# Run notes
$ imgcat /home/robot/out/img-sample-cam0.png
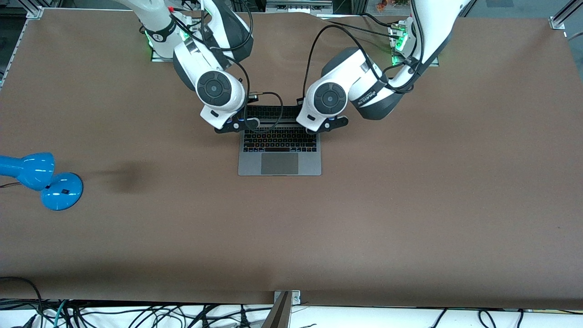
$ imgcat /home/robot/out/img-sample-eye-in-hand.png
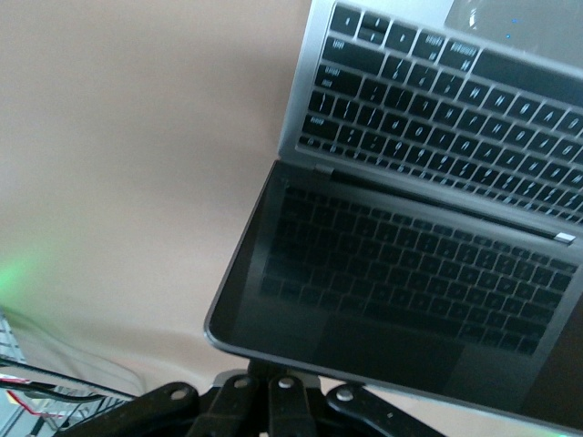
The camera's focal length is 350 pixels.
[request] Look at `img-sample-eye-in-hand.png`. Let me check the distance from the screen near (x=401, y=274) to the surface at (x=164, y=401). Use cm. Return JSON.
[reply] {"value_cm": 16.0}
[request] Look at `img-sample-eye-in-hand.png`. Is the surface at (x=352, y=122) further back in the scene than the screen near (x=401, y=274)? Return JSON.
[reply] {"value": true}
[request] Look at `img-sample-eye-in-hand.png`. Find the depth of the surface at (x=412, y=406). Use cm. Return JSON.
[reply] {"value_cm": 50.4}
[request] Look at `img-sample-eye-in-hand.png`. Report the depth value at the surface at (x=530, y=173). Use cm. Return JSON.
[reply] {"value_cm": 27.6}
